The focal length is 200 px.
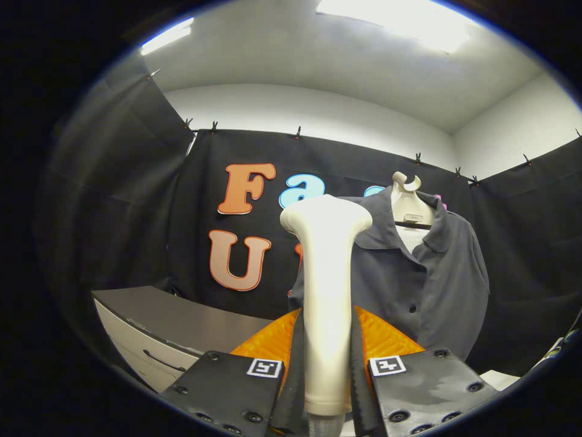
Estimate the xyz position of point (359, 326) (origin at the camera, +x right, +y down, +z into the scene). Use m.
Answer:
(0.037, 0.073, 0.096)

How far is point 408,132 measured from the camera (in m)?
1.851

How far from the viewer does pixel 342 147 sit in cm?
115.6

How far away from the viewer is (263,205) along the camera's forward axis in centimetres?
103.1

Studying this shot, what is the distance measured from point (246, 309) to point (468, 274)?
38.42 inches

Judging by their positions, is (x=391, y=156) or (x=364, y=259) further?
(x=391, y=156)

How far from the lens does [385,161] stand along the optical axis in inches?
43.77

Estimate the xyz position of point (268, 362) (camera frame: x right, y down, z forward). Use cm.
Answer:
(-1.4, 7.0, 6.4)

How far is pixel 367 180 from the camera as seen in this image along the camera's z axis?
1.056m

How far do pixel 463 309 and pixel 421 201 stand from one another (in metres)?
0.329

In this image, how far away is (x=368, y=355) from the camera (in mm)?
66

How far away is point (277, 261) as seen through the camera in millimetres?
950

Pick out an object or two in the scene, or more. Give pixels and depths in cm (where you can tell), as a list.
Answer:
- cream-white garment steamer (326,285): 12.0 cm
- white hanger form (411,203)
- dark grey button-up shirt (420,285): 30.9 cm

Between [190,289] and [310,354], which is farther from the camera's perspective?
[190,289]

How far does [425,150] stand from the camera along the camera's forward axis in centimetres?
178.4

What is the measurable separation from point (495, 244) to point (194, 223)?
189.8cm

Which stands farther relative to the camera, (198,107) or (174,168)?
(198,107)

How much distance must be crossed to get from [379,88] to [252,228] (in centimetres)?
231.2
